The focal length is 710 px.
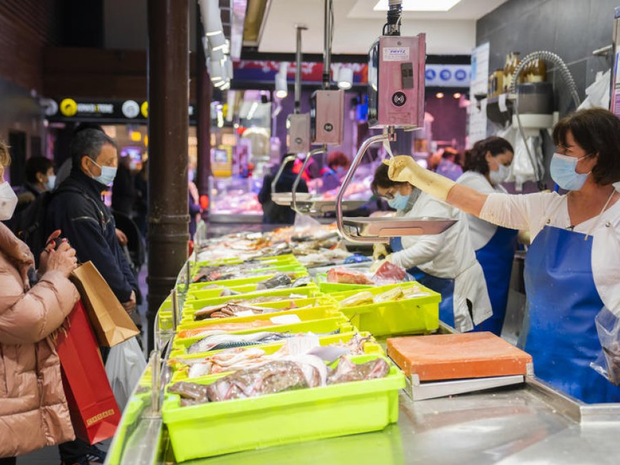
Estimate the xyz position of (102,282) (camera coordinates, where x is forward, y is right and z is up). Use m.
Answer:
(2.95, -0.87, -0.21)

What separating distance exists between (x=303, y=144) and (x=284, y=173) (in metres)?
4.24

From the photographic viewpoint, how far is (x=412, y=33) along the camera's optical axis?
825cm

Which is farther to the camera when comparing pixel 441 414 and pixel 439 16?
pixel 439 16

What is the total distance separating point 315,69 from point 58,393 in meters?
10.7

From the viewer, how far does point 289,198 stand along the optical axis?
5388 mm

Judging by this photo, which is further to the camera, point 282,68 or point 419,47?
point 282,68

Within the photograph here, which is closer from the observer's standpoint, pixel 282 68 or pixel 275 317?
pixel 275 317

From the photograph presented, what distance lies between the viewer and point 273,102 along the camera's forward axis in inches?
512

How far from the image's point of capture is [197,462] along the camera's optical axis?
166 centimetres

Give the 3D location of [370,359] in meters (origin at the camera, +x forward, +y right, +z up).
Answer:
(1.97, 0.17, -0.35)

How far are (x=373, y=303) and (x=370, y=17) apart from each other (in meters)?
5.23

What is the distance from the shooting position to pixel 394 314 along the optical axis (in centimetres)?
290

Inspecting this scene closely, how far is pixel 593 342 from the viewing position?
2749 millimetres

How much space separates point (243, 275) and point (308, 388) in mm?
2106

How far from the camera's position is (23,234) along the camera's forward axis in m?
3.68

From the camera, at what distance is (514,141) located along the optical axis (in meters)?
6.12

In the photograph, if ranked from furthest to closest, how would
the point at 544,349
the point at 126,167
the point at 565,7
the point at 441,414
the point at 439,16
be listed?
the point at 126,167
the point at 439,16
the point at 565,7
the point at 544,349
the point at 441,414

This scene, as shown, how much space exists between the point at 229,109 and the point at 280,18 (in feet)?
22.2

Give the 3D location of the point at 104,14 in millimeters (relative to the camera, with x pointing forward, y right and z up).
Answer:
(16453, -4799, 5080)

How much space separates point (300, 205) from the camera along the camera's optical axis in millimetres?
5195

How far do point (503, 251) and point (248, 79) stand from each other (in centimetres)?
821

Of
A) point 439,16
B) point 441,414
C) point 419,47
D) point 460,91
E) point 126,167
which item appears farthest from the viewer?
point 460,91
